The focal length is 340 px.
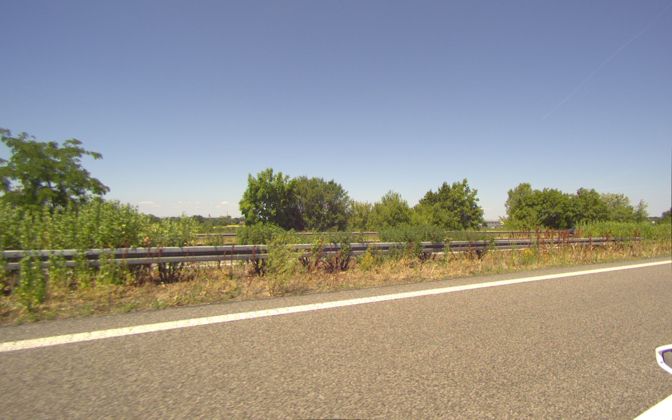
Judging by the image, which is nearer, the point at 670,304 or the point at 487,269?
the point at 670,304

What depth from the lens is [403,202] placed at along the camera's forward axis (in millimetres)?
40721

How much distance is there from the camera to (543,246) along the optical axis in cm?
1313

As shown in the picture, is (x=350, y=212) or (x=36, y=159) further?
(x=350, y=212)

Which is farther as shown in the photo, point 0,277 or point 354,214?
point 354,214

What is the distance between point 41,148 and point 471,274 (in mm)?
31183

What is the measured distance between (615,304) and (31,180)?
31.8 meters

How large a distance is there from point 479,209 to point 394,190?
587 inches

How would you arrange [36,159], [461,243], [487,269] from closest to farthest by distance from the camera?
[487,269] → [461,243] → [36,159]

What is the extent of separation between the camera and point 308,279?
7.11 meters

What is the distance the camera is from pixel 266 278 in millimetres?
6401

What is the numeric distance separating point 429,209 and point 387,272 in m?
38.4

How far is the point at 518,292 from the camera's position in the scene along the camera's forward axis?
6.73 meters

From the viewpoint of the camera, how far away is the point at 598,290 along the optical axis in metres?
6.98

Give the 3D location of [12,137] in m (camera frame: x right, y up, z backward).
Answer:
(-21.95, 4.84, -23.23)

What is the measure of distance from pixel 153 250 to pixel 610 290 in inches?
358

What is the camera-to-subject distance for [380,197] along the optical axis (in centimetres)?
4155

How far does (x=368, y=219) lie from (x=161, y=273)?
31.5 m

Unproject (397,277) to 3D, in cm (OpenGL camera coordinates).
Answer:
(135, -143, -797)

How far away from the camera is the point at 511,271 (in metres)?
9.09

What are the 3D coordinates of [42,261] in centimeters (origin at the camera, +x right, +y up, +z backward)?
(-480, -76, -559)

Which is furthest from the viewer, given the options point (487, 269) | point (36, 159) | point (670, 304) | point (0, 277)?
point (36, 159)

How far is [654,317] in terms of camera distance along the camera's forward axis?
5155mm
